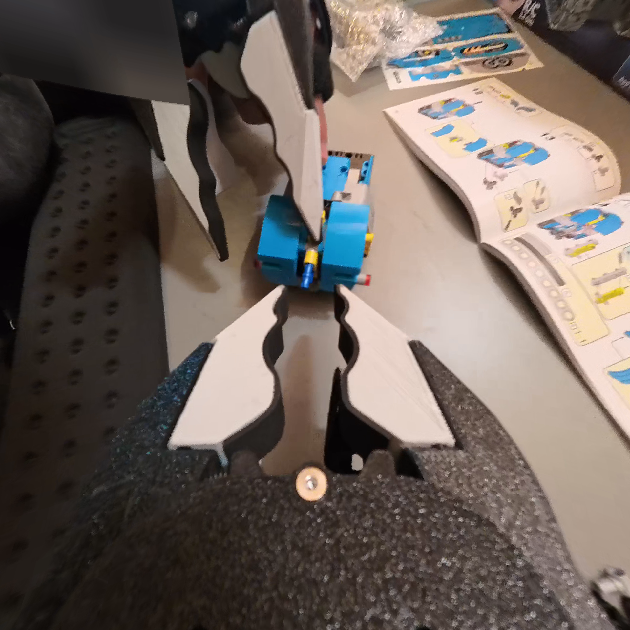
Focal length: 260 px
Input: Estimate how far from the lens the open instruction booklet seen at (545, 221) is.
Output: ~210 millimeters
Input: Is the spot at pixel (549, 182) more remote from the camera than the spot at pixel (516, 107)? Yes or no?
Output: no
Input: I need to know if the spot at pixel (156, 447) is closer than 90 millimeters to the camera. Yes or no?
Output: yes
